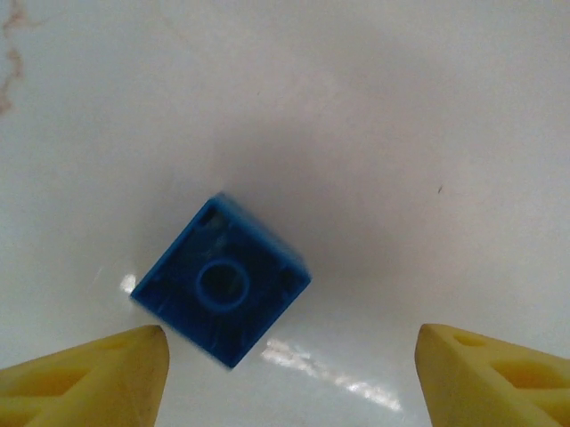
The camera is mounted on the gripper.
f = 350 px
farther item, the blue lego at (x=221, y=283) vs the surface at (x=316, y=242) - the surface at (x=316, y=242)
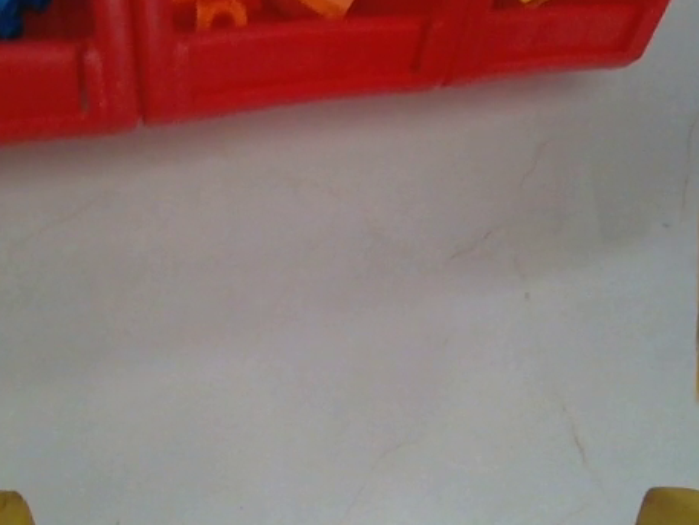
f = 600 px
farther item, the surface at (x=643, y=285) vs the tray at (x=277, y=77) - the surface at (x=643, y=285)
